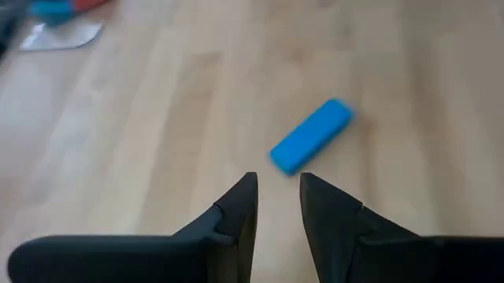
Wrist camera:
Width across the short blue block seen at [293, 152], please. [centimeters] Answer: 2.6 cm
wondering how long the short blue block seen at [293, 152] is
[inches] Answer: 3.1 in
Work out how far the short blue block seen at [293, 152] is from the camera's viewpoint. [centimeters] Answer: 20.8 cm
